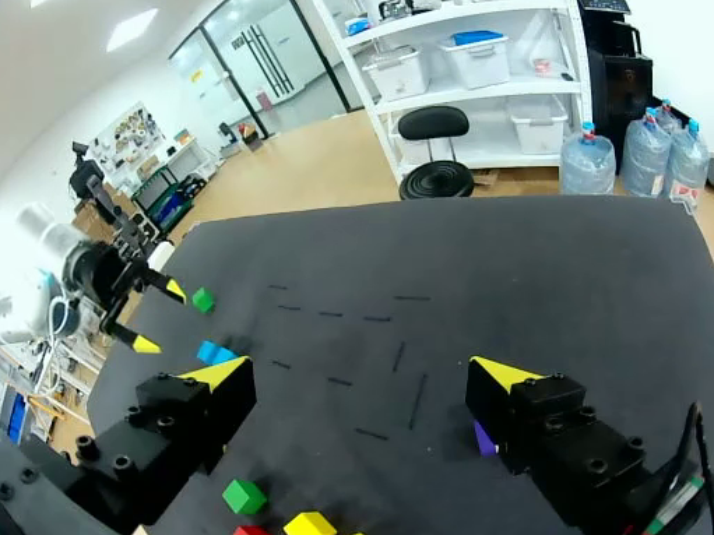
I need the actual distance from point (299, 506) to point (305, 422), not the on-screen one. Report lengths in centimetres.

~9.8 cm

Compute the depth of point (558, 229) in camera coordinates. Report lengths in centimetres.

~30.4 cm

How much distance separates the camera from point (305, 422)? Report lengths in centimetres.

~28.8 cm

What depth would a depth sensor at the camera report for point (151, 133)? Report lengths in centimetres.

~411.7 cm

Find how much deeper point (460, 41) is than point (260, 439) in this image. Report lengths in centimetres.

~76.6 cm

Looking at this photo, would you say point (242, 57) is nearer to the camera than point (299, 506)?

No

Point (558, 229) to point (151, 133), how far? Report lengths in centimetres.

~612.0 cm

